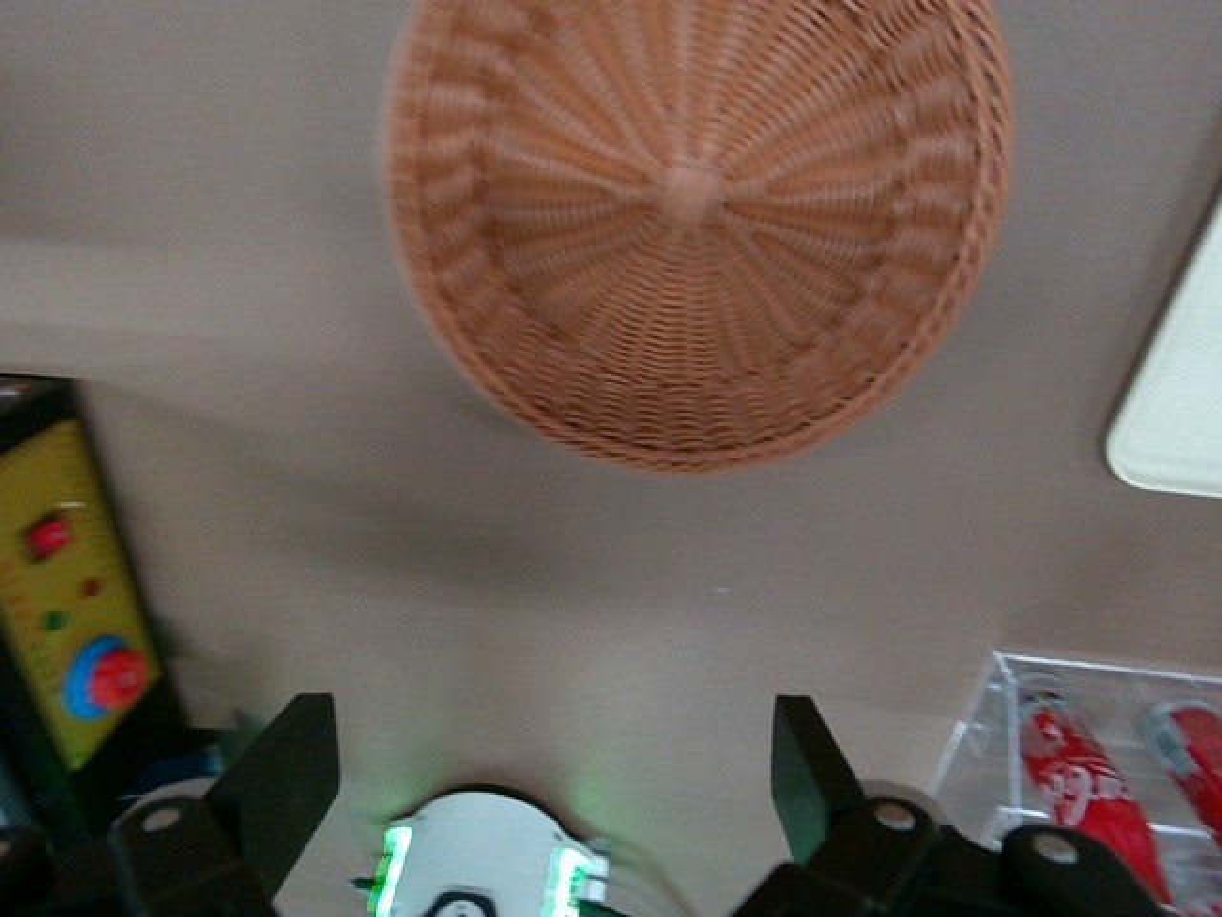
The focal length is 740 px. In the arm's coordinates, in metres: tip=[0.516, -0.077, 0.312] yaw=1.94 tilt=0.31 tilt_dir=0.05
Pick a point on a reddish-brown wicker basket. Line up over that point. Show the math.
Reddish-brown wicker basket: pixel (694, 224)
Going straight down, the gripper lands at: (643, 330)
Gap right in the picture ~ 0.028 m
Gap up in the picture ~ 0.058 m
Picture right, in the arm's axes = (cos(yaw), sin(yaw)) = (cos(1.94), sin(1.94)) = (-0.361, 0.933)
Picture up, in the arm's axes = (-sin(yaw), cos(yaw)) = (-0.933, -0.361)
Move = gap right * picture right + gap up * picture up = 0.028 * (-0.361, 0.933) + 0.058 * (-0.933, -0.361) = (-0.064, 0.005) m
Goal = tip + move = (0.516, -0.077) + (-0.064, 0.005) = (0.452, -0.072) m
Distance to move = sqrt((-0.064)**2 + 0.005**2) = 0.064 m
Lined up before the move (within 0.02 m)? 0.064 >= 0.02, so no
